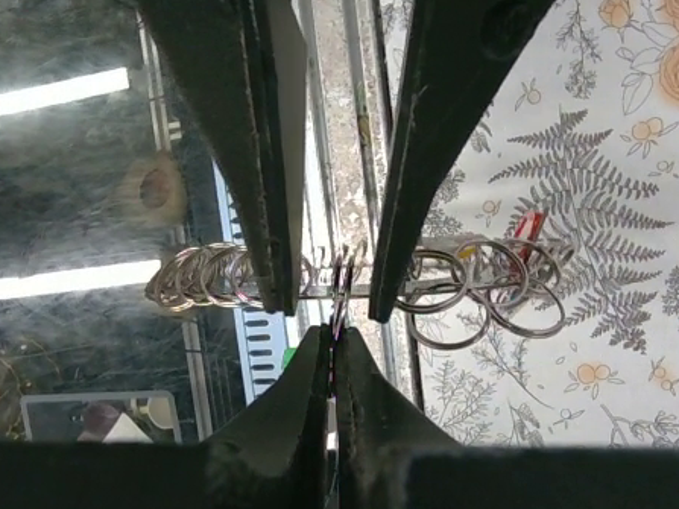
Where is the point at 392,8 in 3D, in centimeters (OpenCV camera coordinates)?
(3.5, -16.0, 38.7)

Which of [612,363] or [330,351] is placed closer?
[330,351]

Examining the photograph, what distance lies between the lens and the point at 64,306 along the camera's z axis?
0.488 m

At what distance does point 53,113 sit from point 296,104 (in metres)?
0.419

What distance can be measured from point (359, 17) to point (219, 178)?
0.149 m

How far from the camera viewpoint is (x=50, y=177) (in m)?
0.475

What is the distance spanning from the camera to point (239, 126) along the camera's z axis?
102 mm

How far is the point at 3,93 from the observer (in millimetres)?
478

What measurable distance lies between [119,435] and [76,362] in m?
0.070

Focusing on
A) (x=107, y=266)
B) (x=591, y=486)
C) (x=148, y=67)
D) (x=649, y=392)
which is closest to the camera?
(x=591, y=486)

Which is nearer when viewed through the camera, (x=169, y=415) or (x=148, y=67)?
(x=148, y=67)

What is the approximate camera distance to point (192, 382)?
46.4 cm

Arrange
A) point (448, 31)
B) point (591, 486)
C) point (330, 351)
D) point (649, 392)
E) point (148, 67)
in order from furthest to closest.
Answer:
point (148, 67) > point (649, 392) > point (330, 351) > point (448, 31) > point (591, 486)

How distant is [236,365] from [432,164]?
0.373 metres

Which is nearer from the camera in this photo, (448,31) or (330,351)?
(448,31)

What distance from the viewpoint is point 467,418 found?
40.8 cm

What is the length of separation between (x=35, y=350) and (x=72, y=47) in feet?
0.824

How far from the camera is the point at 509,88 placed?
1.226 feet

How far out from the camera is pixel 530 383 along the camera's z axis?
0.393 m

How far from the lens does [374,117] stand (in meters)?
0.399

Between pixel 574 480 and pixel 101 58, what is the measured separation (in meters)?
0.487

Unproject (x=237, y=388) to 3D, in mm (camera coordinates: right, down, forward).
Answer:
(-78, 102, 453)

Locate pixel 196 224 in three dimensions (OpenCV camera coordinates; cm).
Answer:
(-10.7, -2.3, 44.5)
